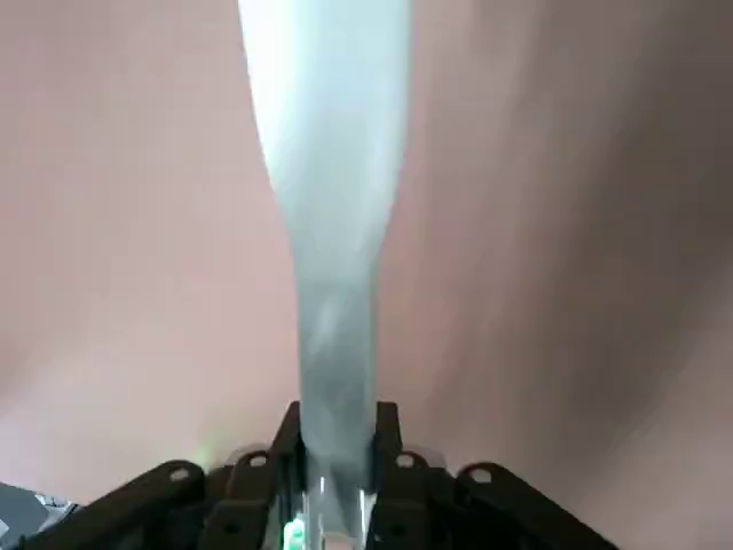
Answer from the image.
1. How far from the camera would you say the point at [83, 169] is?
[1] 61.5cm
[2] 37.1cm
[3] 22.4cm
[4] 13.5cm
2
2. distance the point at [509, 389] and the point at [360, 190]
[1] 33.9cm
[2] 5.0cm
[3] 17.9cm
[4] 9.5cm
1
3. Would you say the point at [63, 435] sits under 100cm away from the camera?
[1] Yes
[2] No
1
